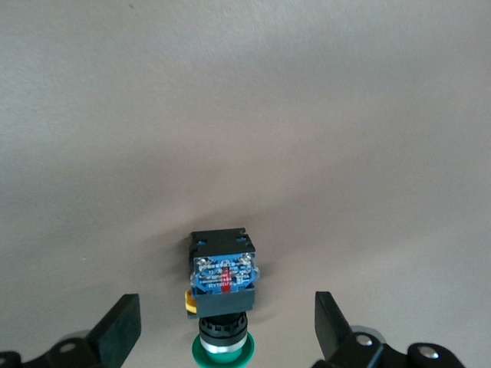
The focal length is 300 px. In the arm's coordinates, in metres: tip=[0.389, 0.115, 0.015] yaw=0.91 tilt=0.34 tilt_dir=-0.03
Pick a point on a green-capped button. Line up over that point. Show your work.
Green-capped button: pixel (222, 287)
Spot straight below the gripper: (229, 299)
Offset right in the image ≈ -0.003 m
Offset up in the image ≈ 0.009 m
Image right, in the arm's axes = (cos(yaw), sin(yaw)) = (cos(0.91), sin(0.91)) = (0.614, 0.790)
Image up, in the arm's axes = (-sin(yaw), cos(yaw)) = (-0.790, 0.614)
Move = offset right × image right + offset up × image up = -0.003 × (0.614, 0.790) + 0.009 × (-0.790, 0.614) = (-0.009, 0.003) m
New position = tip + move = (0.389, 0.115) + (-0.009, 0.003) = (0.380, 0.118) m
Distance to move = √((-0.009)² + 0.003²) = 0.009 m
Already lined up (within 0.02 m)? 0.009 < 0.02, so yes
